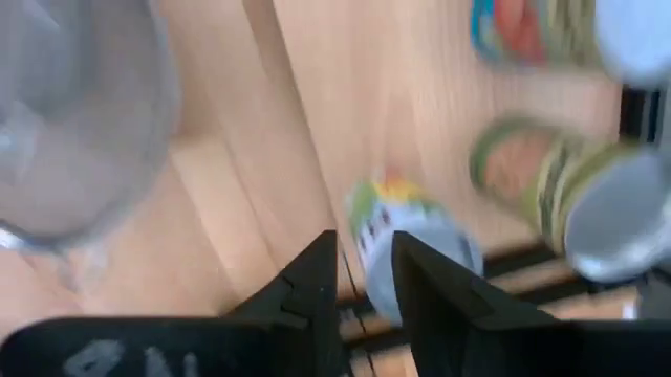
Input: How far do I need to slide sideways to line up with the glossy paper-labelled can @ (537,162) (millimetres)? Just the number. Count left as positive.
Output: -99
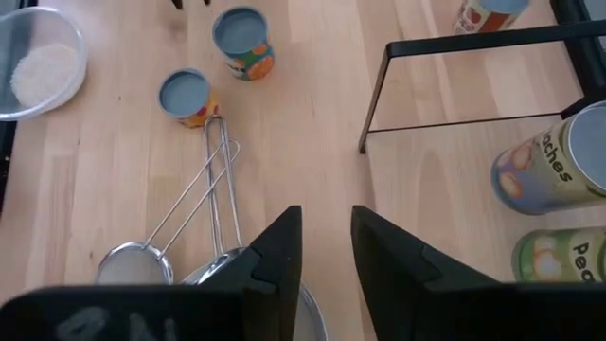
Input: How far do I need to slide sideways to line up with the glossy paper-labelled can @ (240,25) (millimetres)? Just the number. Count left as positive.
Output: 83
